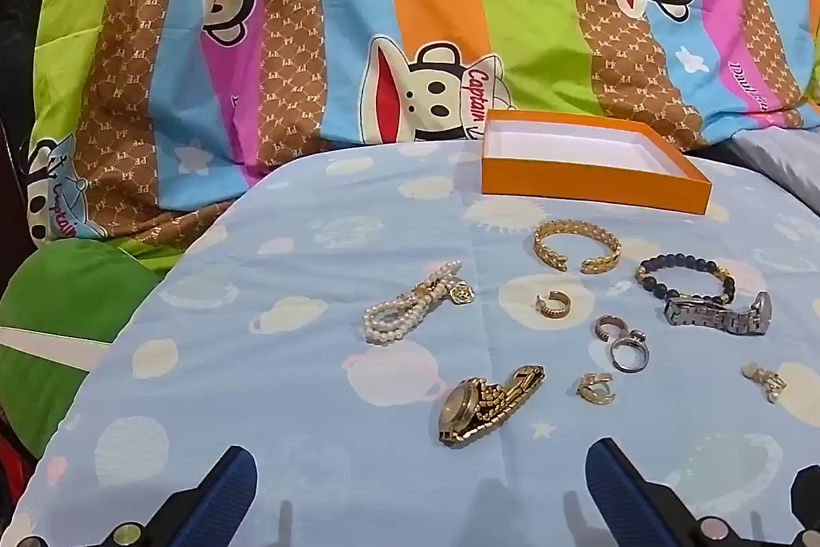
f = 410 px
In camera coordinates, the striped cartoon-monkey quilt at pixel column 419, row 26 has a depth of 465 mm.
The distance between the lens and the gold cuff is 259 mm.
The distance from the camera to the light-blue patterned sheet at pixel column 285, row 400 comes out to 185 mm.
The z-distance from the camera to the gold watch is 165 mm.
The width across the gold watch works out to 21 mm.
